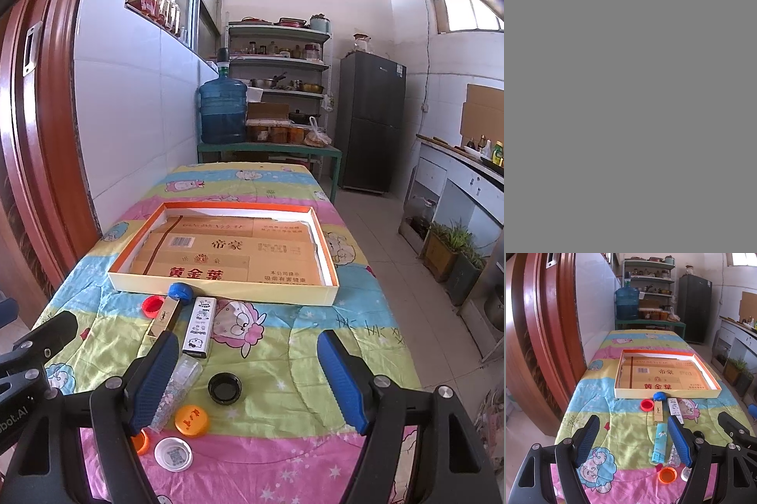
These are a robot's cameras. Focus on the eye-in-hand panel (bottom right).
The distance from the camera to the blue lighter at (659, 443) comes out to 18.9 cm.
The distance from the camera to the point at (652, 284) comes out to 185.0 cm.
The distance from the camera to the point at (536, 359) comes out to 32.1 cm.
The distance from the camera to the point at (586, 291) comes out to 34.5 cm.
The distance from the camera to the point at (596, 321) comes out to 51.8 cm.
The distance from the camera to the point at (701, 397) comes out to 28.4 cm.
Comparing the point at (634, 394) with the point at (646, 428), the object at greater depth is the point at (634, 394).
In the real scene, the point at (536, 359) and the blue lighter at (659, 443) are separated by 45.2 cm, point to point.
